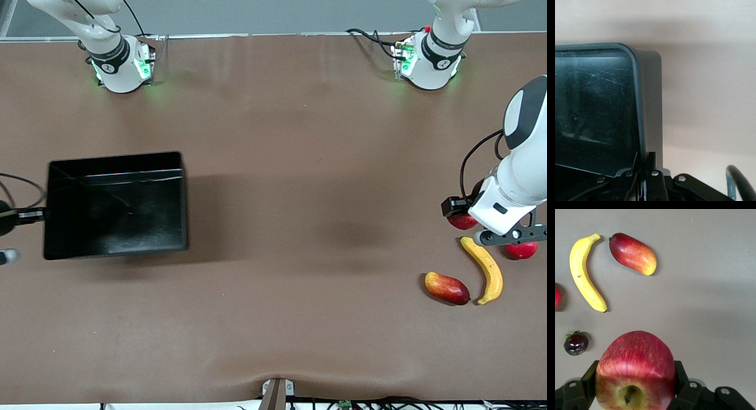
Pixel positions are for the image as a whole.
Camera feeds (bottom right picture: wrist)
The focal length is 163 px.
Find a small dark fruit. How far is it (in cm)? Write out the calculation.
Pixel: (576, 343)
Opposite edges: (572, 334), (580, 354)
Span in pixels = sqrt((580 - 572)**2 + (354 - 334)**2) = 22 px
True span ~ 5.8 cm
Depth = focal length * true span / span in pixels = 163 * 5.8 / 22 = 43.0 cm
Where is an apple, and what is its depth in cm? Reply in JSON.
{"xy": [634, 355], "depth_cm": 12.6}
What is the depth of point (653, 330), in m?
0.445
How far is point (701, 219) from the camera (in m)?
0.373
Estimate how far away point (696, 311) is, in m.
0.424
